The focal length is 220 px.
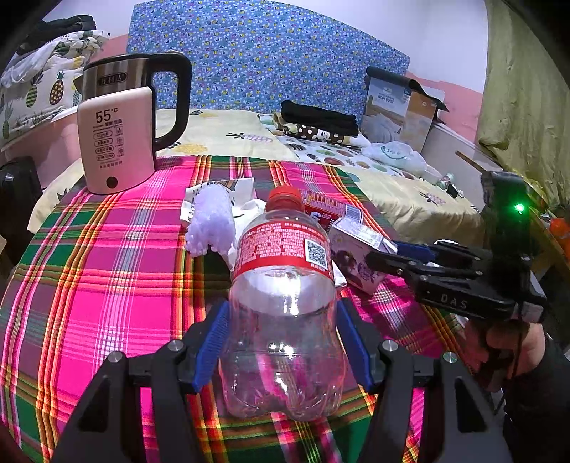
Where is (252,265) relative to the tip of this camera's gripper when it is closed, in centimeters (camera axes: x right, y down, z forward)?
(-1.4, -2.5, -2.6)

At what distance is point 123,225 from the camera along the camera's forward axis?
21.9 centimetres

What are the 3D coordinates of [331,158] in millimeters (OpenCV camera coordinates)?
(199, -352, 819)

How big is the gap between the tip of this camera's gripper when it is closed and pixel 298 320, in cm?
4.0

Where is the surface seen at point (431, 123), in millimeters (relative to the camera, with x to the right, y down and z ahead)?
(1030, -841, 1062)

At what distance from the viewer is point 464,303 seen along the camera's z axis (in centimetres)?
10.0

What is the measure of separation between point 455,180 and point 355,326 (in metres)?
1.472

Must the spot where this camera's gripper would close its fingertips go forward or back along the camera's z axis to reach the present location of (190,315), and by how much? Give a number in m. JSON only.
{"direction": "forward", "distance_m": 0.035}

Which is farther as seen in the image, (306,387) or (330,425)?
(330,425)

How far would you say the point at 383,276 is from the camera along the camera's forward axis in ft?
0.635

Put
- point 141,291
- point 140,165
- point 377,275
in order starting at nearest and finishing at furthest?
point 141,291, point 377,275, point 140,165

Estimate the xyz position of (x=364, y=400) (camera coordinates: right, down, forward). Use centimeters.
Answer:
(6.7, 12.4, 13.4)

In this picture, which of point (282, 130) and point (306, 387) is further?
point (282, 130)

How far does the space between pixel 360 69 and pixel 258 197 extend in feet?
4.805

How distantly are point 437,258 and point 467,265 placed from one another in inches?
1.40

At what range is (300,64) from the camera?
100.9 centimetres

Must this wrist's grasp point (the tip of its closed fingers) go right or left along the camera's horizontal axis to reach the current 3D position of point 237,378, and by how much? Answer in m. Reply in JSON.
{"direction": "left", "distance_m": 0.018}

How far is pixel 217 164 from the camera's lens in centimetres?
38.3

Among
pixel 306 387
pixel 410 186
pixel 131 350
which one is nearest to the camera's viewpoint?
pixel 306 387

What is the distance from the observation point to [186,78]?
9.80 inches

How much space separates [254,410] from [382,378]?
55 mm

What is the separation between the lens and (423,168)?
0.969m

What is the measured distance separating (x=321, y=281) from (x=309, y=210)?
150 millimetres

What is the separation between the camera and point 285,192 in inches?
6.29

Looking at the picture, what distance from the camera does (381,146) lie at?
1014 millimetres

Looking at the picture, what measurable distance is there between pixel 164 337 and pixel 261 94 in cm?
139.0

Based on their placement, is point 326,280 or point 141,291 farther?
point 141,291
